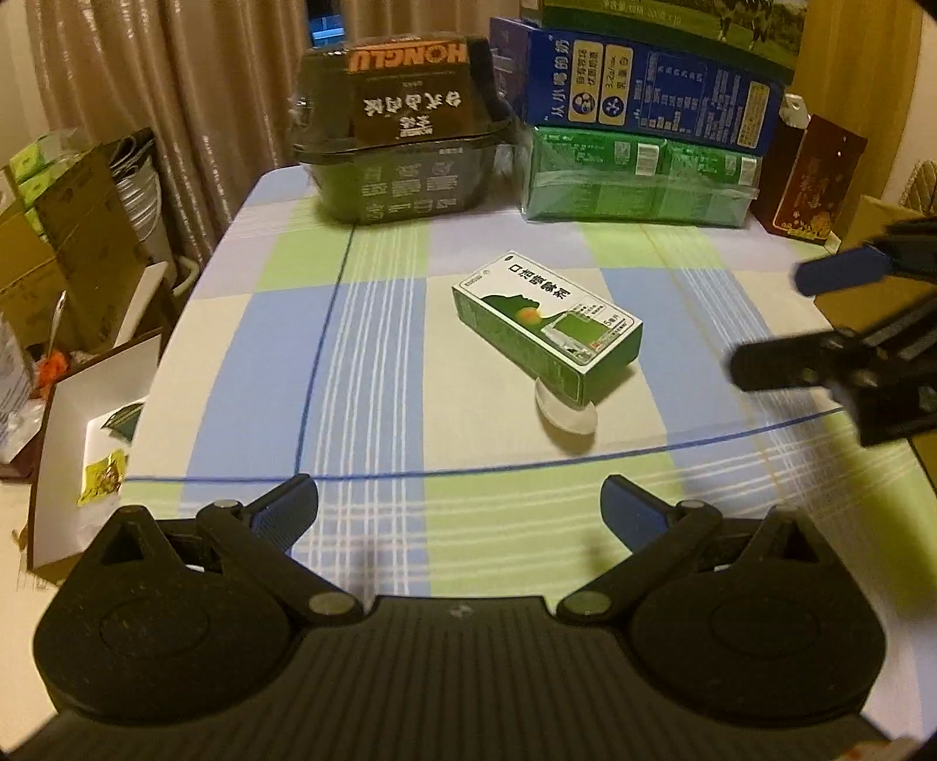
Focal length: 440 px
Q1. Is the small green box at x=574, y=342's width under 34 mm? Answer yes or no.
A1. no

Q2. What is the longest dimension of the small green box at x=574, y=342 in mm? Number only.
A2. 120

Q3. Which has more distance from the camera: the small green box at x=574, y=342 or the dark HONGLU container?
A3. dark HONGLU container

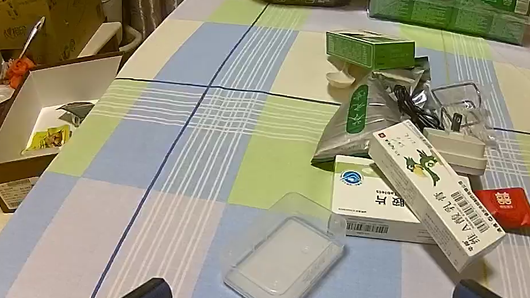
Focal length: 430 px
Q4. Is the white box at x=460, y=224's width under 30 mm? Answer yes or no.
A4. no

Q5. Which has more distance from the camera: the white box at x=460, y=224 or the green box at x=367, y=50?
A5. green box

